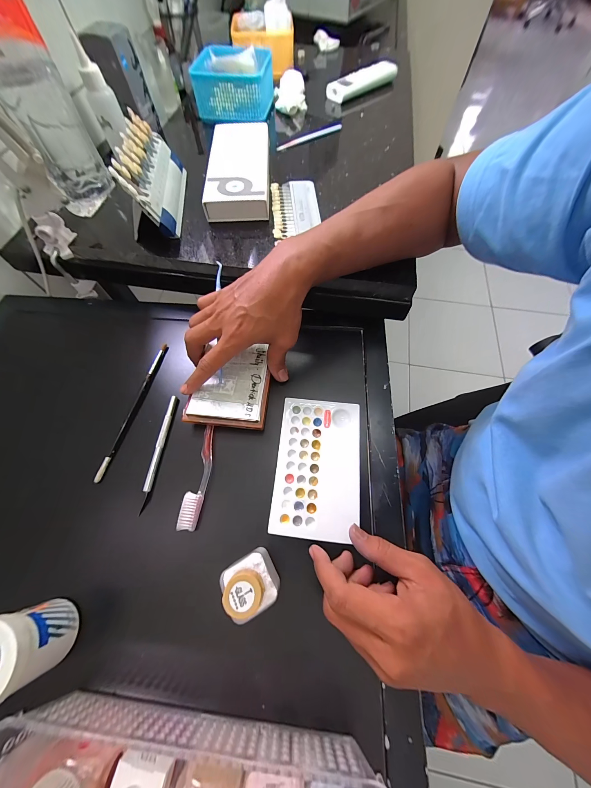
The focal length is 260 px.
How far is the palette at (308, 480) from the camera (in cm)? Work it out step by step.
Edge pixels: (329, 402), (311, 540)
True size parallel to the image plane ≈ 16.0 cm
Size in the image = √((329 - 311)² + (540 - 402)²) = 139 px
Distance = focal length · true size / size in the image = 260 · 16.0 / 139 = 29.9 cm
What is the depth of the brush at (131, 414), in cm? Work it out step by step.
Edge pixels: (167, 345), (95, 484)
True size parallel to the image plane ≈ 20.0 cm
Size in the image = √((167 - 95)² + (484 - 345)²) = 157 px
Distance = focal length · true size / size in the image = 260 · 20.0 / 157 = 33.1 cm
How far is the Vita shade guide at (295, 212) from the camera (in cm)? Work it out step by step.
Edge pixels: (276, 182), (276, 244)
True size parallel to the image plane ≈ 9.0 cm
Size in the image = 244 - 182 = 62 px
Distance = focal length · true size / size in the image = 260 · 9.0 / 62 = 37.7 cm
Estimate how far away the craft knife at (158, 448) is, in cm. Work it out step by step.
Edge pixels: (175, 396), (139, 515)
True size parallel to the image plane ≈ 14.8 cm
Size in the image = √((175 - 139)² + (515 - 396)²) = 124 px
Distance = focal length · true size / size in the image = 260 · 14.8 / 124 = 31.0 cm
